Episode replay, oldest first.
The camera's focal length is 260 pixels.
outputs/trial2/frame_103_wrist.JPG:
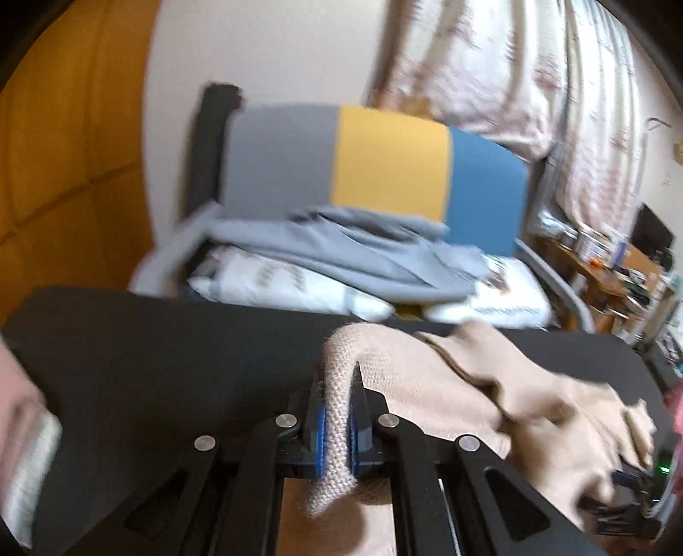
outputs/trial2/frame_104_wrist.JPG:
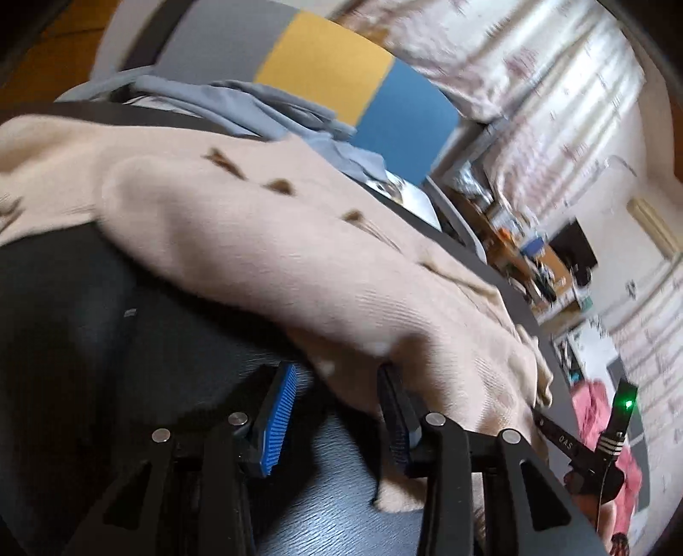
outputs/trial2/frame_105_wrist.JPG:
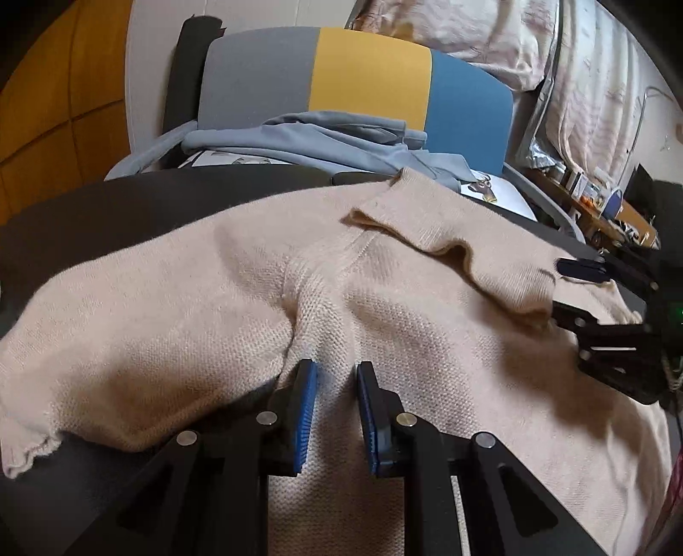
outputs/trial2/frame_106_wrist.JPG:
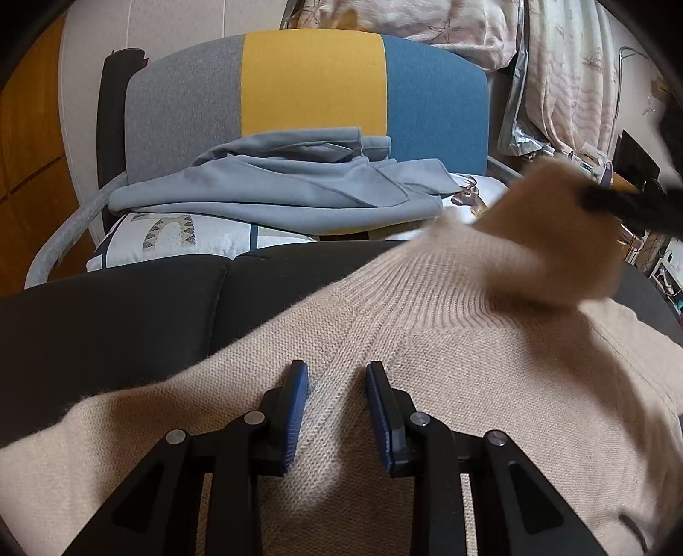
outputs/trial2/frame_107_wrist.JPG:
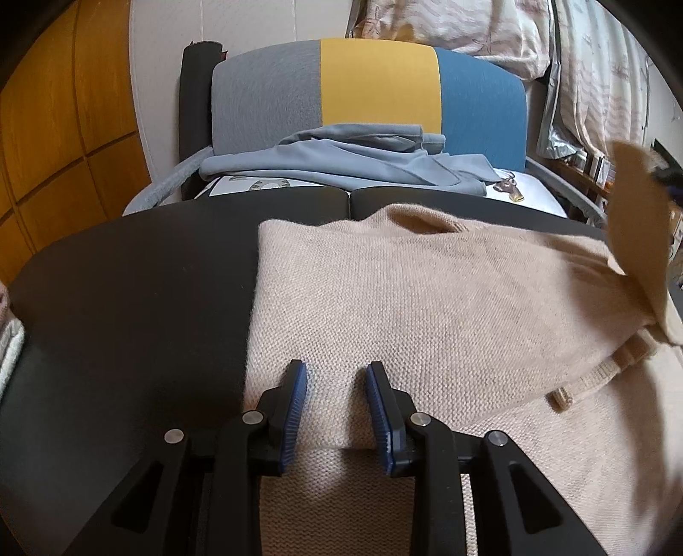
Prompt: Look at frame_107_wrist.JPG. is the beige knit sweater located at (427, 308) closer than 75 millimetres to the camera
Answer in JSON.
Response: {"value": false}

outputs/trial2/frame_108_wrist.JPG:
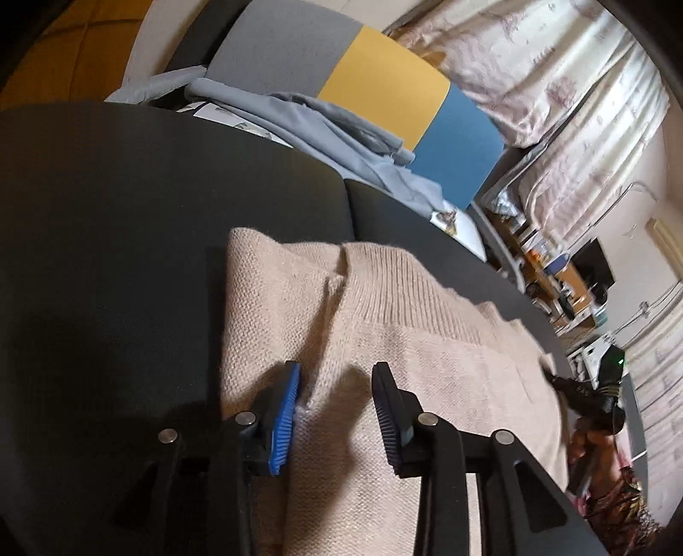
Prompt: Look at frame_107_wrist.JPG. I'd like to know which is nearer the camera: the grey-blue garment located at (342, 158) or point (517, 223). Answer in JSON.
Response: {"value": "point (517, 223)"}

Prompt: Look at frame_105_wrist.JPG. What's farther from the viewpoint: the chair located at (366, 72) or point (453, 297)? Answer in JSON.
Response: {"value": "chair located at (366, 72)"}

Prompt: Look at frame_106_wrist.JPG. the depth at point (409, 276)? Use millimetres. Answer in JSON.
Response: {"value_mm": 156}

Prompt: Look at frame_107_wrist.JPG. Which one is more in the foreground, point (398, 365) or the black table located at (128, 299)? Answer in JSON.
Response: {"value": "point (398, 365)"}

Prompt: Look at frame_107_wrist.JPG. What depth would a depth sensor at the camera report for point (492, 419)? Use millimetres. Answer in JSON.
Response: {"value_mm": 95}

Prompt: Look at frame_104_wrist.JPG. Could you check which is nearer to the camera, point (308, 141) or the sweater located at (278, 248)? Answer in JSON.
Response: {"value": "sweater located at (278, 248)"}

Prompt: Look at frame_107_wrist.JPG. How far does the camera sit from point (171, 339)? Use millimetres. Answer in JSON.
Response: {"value_mm": 155}

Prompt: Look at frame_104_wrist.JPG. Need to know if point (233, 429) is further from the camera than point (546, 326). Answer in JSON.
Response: {"value": false}

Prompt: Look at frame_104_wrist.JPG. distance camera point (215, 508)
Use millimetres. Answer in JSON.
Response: {"value_mm": 40}

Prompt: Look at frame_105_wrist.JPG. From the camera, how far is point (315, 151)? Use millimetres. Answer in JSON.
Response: {"value_mm": 548}

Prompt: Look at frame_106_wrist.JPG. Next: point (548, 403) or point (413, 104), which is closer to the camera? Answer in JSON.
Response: {"value": "point (548, 403)"}

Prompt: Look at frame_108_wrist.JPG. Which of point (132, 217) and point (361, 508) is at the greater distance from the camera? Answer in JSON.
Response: {"value": "point (132, 217)"}

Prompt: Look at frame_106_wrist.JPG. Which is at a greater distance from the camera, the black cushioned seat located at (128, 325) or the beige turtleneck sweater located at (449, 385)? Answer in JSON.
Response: {"value": "black cushioned seat"}

